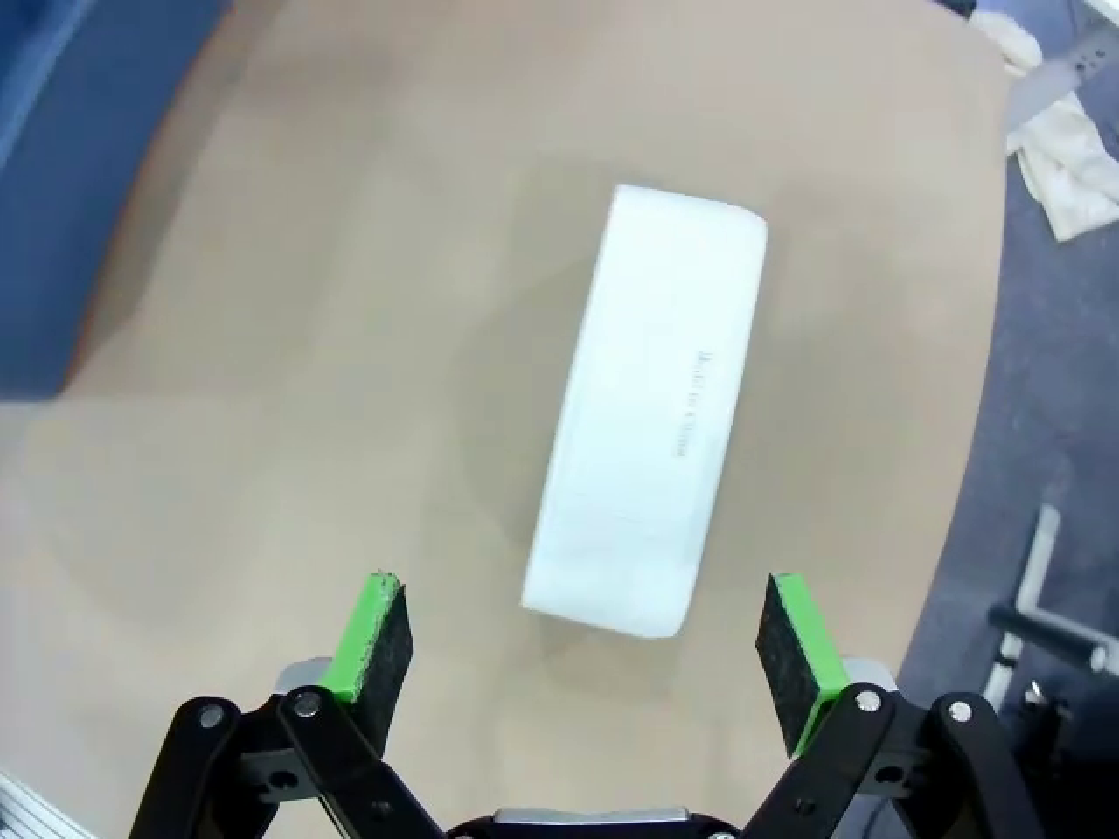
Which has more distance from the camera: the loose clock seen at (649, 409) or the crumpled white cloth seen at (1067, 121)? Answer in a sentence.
Ranking the crumpled white cloth seen at (1067, 121) and the loose clock seen at (649, 409) by depth, the farther comes out as the crumpled white cloth.
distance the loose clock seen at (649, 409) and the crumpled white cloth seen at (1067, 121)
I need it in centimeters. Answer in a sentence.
Between the loose clock seen at (649, 409) and the crumpled white cloth seen at (1067, 121), the distance is 158.1 cm.
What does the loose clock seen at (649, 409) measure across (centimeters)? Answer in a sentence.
The physical width of the loose clock seen at (649, 409) comes out to 4.8 cm.
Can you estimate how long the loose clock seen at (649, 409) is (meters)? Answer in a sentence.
From one end to the other, the loose clock seen at (649, 409) is roughly 0.132 m.
